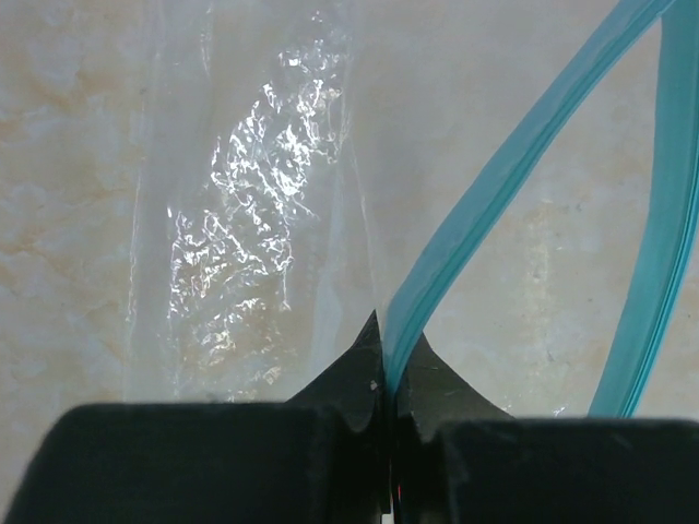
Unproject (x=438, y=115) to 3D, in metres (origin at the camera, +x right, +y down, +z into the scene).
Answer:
(0.048, -0.079, 0.252)

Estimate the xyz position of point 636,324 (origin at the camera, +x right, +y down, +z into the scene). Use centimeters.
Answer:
(17.0, 3.7, 26.4)

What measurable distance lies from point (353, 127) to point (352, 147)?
0.43 inches

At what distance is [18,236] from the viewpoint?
266mm

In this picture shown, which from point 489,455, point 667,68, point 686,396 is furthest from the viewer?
point 686,396

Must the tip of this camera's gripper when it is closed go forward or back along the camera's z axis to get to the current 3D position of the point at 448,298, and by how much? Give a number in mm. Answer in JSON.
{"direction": "forward", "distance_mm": 116}

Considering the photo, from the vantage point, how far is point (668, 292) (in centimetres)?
26.0

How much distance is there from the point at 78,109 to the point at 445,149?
0.193 meters

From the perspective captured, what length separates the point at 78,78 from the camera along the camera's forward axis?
25.5cm

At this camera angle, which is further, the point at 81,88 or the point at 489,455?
the point at 81,88

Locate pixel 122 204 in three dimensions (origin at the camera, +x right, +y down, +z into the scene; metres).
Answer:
(-0.120, -0.031, 0.262)

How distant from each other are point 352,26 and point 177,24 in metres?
0.090

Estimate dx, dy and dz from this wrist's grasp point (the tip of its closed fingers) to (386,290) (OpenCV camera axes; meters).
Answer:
(0.007, -0.003, 0.116)

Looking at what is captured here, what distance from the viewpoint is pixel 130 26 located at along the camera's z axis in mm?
250

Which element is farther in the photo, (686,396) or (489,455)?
(686,396)

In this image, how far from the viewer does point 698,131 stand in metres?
0.248

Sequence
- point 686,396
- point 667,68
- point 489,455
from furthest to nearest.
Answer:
point 686,396 → point 667,68 → point 489,455

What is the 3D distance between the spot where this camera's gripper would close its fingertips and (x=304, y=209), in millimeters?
127

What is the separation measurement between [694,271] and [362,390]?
0.871ft

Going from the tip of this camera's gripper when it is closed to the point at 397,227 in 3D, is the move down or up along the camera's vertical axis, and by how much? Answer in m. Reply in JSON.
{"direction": "up", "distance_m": 0.038}

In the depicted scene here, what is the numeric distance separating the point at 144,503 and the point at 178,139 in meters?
0.251

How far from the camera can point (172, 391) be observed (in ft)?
0.903

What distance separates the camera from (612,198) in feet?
0.834

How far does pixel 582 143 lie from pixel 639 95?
0.041 meters

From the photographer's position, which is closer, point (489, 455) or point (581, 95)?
point (489, 455)

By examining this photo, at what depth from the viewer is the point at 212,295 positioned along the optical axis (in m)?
0.268

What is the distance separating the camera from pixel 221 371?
27.3cm
